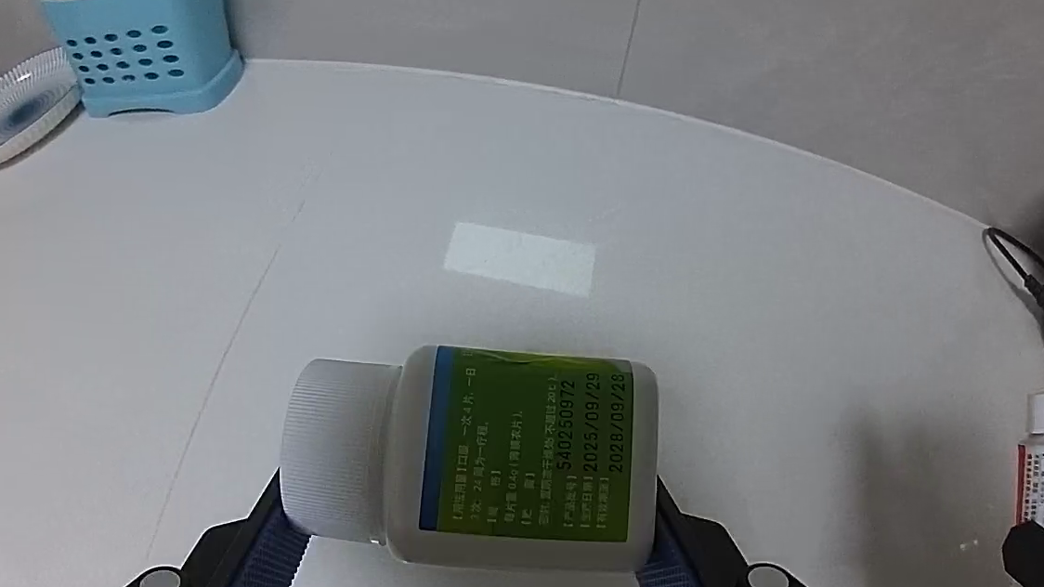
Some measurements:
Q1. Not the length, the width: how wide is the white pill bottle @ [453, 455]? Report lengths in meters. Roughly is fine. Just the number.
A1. 0.04

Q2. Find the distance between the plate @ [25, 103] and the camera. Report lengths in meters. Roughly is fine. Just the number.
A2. 0.43

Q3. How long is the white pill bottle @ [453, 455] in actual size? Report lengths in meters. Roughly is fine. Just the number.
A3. 0.07

